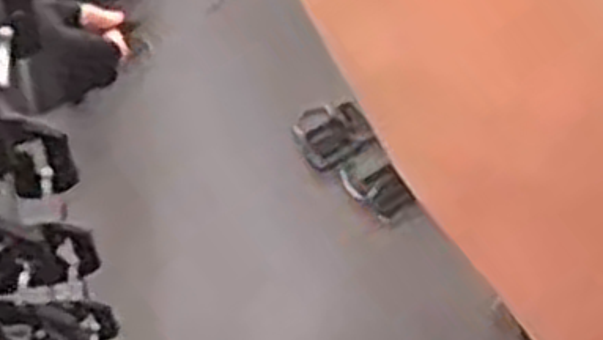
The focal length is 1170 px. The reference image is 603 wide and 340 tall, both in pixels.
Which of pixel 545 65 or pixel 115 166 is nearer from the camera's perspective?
pixel 545 65

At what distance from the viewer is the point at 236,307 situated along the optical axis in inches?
33.16

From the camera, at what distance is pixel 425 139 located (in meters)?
0.26

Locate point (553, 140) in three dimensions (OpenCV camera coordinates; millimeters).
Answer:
(55, -6, 253)

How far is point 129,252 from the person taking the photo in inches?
32.50

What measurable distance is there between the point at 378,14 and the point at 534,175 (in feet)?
0.18

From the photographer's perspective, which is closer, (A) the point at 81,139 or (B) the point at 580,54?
(B) the point at 580,54

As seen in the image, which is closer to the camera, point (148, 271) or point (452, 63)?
point (452, 63)

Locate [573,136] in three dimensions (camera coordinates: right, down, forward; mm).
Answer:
(59, -7, 252)

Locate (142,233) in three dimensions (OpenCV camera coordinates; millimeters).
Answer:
(-111, 45, 831)

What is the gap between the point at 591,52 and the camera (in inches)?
9.77

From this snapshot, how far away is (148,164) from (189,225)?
53mm

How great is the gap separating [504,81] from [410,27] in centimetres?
2.4

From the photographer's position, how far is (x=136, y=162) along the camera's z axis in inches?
32.65

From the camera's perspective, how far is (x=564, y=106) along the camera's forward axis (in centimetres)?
24.8

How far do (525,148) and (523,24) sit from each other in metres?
0.03

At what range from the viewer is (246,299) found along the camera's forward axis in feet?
2.77

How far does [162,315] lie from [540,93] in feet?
2.00

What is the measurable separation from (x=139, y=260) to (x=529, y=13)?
24.45 inches

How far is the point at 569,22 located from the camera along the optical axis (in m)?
0.24

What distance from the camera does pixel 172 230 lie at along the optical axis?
0.84 m
